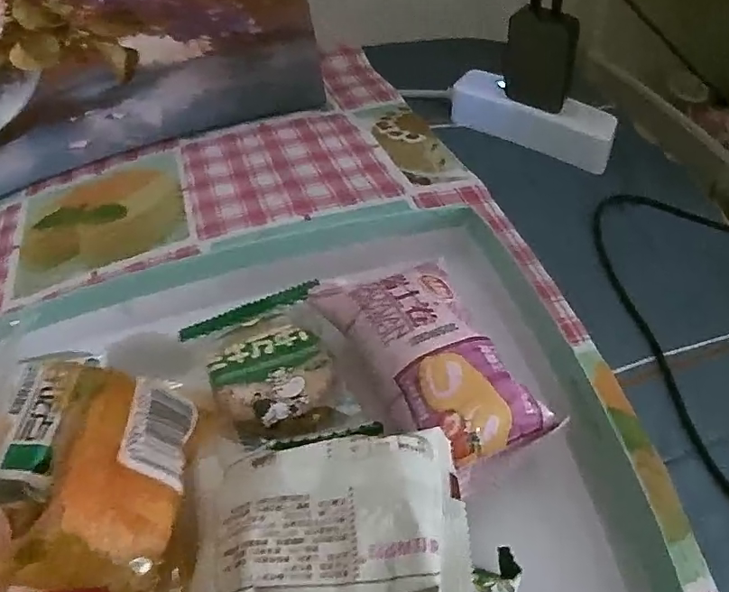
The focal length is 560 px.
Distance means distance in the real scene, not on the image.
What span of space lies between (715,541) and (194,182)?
34.8 centimetres

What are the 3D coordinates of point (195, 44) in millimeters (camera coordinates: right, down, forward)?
(-109, -188, 360)

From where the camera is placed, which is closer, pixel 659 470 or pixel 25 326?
pixel 659 470

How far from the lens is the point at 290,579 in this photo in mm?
132

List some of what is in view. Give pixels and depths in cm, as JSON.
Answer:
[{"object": "green biscuit pack", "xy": [268, 368], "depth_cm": 21.0}, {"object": "pink packet", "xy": [435, 368], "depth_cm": 19.2}, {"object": "orange cake pack", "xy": [110, 476], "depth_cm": 13.9}, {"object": "tray", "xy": [669, 576], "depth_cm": 15.0}]

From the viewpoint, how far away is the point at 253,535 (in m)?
0.141

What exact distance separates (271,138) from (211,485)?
0.909 feet

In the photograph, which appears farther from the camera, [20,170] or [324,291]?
[20,170]

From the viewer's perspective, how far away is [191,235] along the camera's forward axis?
305 millimetres

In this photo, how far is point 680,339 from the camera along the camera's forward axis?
0.847ft

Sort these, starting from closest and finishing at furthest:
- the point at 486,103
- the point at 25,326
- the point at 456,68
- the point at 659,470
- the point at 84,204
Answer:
1. the point at 659,470
2. the point at 25,326
3. the point at 84,204
4. the point at 486,103
5. the point at 456,68

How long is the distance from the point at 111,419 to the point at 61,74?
0.305 m

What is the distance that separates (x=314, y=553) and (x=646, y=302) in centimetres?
22.7

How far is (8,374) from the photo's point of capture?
20.5 centimetres

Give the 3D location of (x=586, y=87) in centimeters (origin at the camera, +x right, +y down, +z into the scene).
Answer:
(21.2, -20.5, 46.9)

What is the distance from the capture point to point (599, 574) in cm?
17.3

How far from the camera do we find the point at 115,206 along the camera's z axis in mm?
335

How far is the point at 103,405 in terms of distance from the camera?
16.1cm
